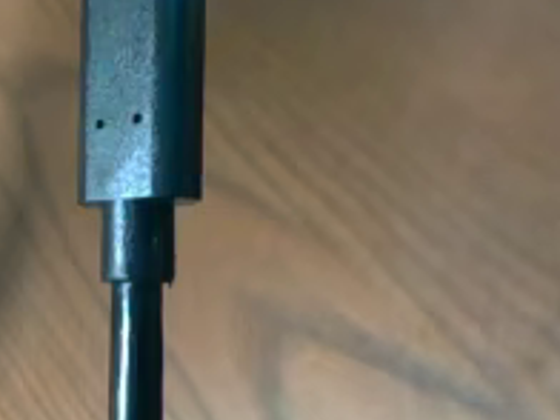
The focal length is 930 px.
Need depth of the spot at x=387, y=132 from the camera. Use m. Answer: Approximately 0.368 meters.
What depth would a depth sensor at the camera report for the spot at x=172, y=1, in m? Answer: Approximately 0.094 meters.
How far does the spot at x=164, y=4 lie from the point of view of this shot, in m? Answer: Approximately 0.093 meters.
